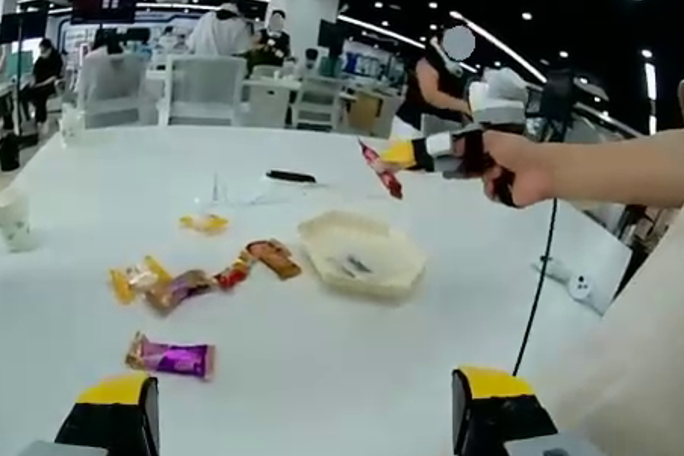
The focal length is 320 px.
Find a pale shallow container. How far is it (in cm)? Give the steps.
Pixel: (357, 255)
Edge pixels: (300, 235), (419, 275)
Span in pixels = √((419 − 300)² + (275 − 235)²) = 126 px
Real span ≈ 20.5 cm
Depth = focal length × real span / span in pixels = 320 × 20.5 / 126 = 52.1 cm
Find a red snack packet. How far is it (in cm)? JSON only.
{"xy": [388, 179], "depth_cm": 40.3}
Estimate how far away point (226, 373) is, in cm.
29.6
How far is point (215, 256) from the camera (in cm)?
45.9
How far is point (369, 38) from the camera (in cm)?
534.0
